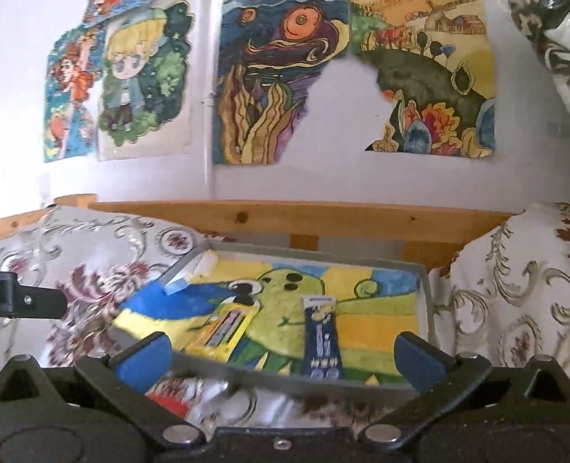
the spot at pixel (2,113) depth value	32.0 inches
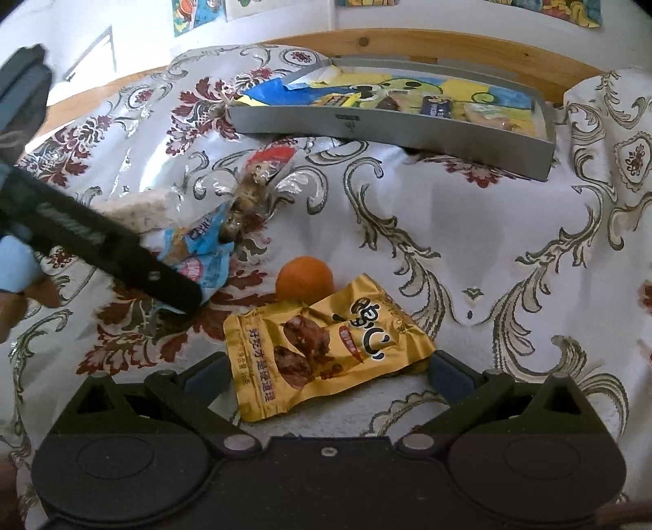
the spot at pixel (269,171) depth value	10.0 inches
